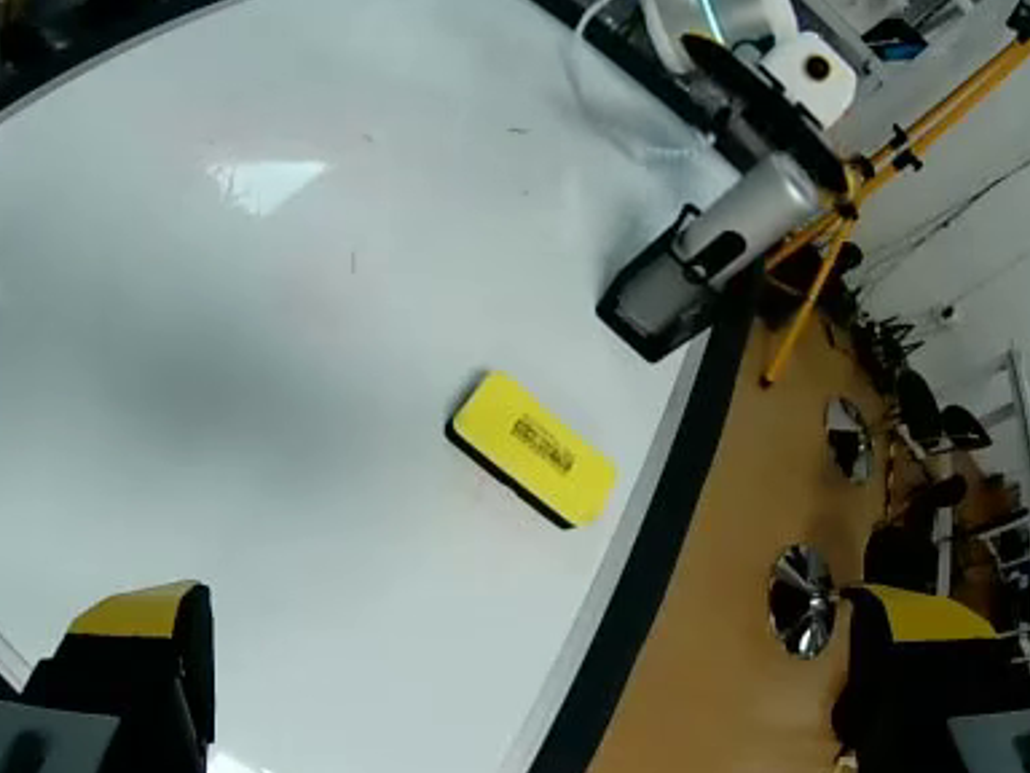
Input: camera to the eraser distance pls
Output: 0.348 meters, roughly.
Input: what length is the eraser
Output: I'd guess 0.117 meters.
